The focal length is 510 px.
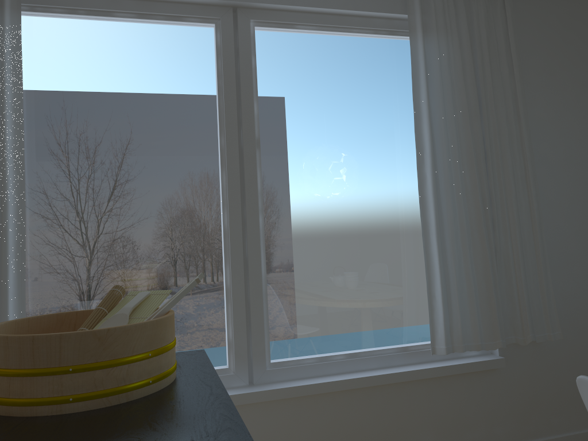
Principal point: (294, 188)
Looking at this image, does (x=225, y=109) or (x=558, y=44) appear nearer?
(x=225, y=109)

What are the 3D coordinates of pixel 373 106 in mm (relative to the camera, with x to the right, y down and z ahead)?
(446, -459, 2849)

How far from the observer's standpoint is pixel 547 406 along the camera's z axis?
9.27 feet

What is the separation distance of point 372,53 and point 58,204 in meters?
1.83

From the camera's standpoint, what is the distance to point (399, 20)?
2920mm

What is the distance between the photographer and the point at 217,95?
260 centimetres

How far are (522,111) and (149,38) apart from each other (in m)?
2.09

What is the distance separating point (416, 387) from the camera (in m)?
2.63

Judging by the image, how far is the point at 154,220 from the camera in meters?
2.46

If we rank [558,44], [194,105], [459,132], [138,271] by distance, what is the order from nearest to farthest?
[138,271]
[194,105]
[459,132]
[558,44]

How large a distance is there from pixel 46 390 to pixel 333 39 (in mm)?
2370

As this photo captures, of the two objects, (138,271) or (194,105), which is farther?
(194,105)

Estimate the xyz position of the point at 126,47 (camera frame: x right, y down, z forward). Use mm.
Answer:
(-829, -698, 2516)

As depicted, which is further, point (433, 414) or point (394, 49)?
point (394, 49)

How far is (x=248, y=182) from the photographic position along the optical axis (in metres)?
2.57

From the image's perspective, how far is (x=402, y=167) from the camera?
9.36 ft

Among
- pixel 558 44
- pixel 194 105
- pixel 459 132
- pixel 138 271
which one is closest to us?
pixel 138 271

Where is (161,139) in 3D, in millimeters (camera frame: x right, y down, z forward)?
(-657, -243, 2511)

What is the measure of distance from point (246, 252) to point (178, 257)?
0.34m

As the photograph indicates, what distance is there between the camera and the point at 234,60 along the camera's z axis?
8.61 feet

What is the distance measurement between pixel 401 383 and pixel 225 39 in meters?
1.98

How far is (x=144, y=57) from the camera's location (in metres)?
2.53

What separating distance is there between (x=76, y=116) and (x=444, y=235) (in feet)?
6.41
